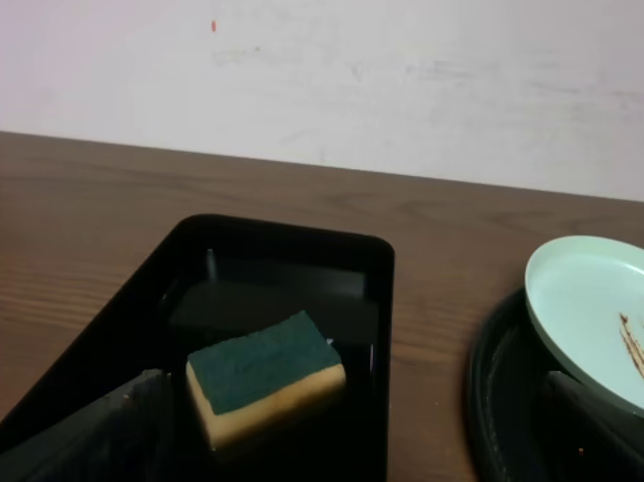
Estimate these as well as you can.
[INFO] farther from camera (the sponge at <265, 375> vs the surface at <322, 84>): The surface at <322, 84>.
